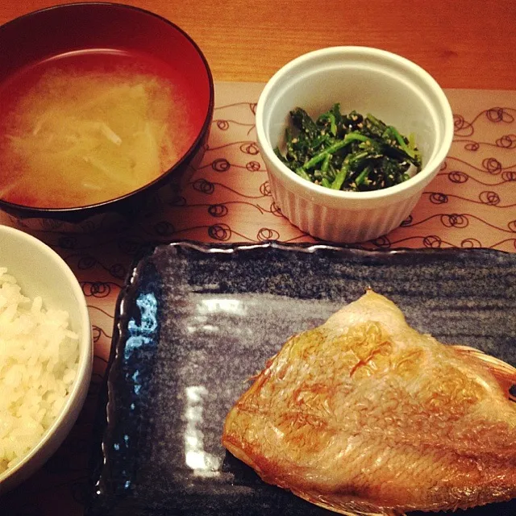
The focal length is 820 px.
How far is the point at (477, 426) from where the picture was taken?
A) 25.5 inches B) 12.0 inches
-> B
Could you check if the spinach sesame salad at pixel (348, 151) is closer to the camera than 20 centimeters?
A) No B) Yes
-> A
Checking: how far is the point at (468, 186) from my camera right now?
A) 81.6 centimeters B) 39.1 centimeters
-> B
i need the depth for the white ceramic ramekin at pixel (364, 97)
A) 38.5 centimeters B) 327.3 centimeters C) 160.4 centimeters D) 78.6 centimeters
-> A
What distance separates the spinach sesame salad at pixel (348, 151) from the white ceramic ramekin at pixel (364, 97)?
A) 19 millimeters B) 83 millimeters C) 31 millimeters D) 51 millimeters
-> C
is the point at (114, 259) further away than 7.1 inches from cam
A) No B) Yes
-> B
